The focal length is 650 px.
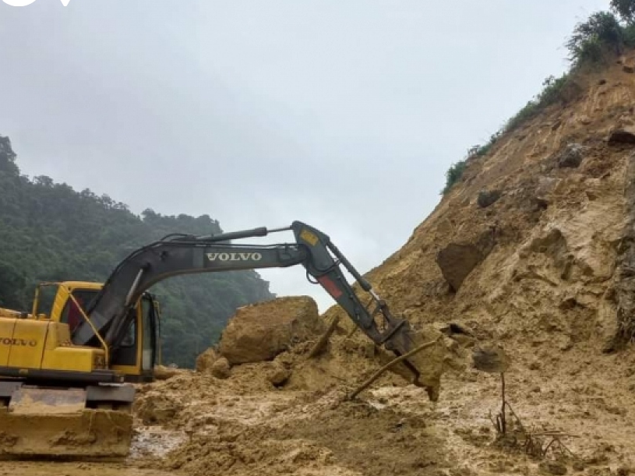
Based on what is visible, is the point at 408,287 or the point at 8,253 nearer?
the point at 408,287

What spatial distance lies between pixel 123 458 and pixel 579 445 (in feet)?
18.4

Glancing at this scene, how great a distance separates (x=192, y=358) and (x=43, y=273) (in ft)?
40.1

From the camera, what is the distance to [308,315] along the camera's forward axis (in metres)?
14.9

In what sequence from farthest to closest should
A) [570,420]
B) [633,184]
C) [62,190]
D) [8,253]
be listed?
[62,190], [8,253], [633,184], [570,420]

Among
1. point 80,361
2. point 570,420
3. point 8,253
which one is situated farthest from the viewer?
point 8,253

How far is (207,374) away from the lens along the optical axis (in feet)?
46.2

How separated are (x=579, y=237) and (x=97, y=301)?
8353 millimetres

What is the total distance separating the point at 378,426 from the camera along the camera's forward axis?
8206mm

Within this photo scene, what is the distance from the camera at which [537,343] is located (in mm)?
10595

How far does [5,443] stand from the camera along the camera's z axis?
27.4 feet

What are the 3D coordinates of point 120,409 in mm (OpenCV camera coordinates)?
(-2683, 2356, 9069)

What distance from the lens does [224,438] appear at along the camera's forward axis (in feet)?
29.9

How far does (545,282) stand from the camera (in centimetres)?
1162

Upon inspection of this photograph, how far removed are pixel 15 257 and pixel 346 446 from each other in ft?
132

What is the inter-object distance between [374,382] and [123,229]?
64.7 metres

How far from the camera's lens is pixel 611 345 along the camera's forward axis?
375 inches

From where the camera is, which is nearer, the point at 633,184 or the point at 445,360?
the point at 445,360

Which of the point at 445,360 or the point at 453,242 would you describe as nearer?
the point at 445,360

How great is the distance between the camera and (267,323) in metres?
14.5

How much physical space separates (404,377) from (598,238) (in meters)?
5.02

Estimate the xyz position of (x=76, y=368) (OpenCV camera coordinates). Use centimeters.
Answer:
(-319, 175, 891)

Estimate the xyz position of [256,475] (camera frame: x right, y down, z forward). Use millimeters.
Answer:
(-677, 2670, 7259)
